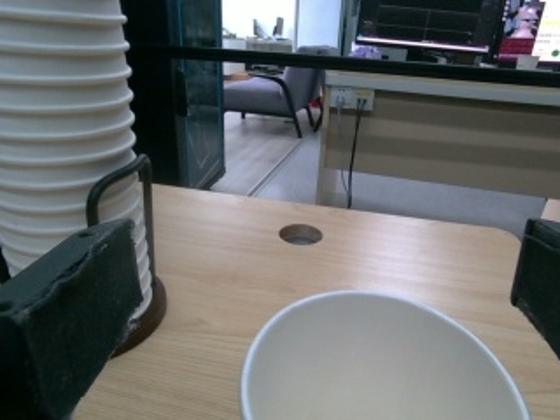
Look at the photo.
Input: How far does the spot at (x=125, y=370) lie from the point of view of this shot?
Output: 25.3 cm or so.
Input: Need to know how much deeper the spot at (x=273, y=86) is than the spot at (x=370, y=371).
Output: Roughly 324.5 cm farther from the camera.
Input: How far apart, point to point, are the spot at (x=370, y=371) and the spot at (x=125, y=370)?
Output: 17.5 cm
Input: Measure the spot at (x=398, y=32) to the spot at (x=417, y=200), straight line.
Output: Somewhere around 98.7 cm.
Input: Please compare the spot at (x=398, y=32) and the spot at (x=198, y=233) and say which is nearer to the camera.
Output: the spot at (x=198, y=233)
